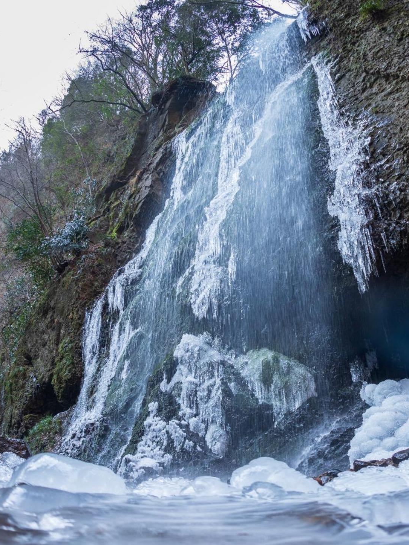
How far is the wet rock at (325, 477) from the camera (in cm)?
320.1
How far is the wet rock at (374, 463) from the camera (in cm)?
329.7
